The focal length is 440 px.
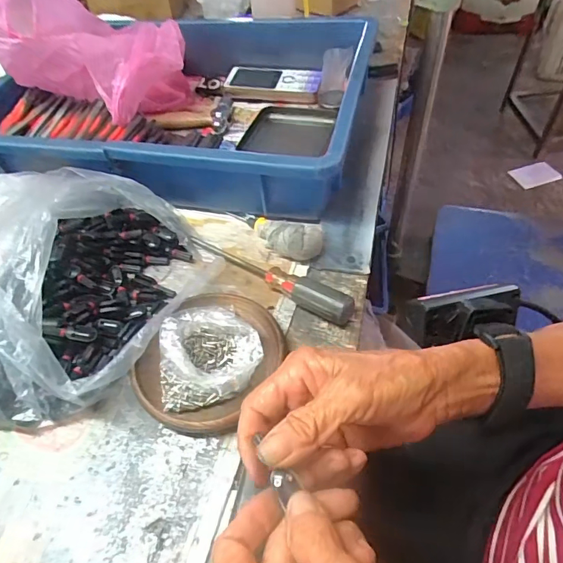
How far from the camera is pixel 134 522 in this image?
27.1 centimetres

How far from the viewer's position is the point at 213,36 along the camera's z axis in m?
0.57

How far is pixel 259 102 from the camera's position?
22.65 inches

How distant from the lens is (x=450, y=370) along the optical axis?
24.3 centimetres

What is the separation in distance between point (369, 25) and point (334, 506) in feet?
1.65

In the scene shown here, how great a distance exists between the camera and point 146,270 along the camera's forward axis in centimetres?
41.1

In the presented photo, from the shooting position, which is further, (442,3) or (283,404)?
(442,3)

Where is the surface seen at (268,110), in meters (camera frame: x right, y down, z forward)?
(-0.016, -0.206, 0.546)

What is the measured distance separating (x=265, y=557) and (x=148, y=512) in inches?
4.25

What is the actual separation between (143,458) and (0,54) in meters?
0.42

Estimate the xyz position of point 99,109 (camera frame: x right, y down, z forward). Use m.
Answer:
(-0.206, -0.193, 0.500)

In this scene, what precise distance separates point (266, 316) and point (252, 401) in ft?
0.38

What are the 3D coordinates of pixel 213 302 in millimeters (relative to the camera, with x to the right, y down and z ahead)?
(-57, 17, 363)

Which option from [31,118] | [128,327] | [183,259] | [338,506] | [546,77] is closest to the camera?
[338,506]

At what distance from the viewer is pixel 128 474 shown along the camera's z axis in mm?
291

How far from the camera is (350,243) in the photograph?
408 millimetres

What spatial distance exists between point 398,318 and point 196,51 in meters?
0.73

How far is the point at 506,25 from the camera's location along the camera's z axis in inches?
79.87

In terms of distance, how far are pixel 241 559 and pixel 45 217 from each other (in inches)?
10.86

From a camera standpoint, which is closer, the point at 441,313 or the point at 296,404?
the point at 296,404

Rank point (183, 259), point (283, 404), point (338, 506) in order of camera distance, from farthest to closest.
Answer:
point (183, 259)
point (283, 404)
point (338, 506)

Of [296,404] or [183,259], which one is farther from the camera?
[183,259]

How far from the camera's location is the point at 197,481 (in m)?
0.28
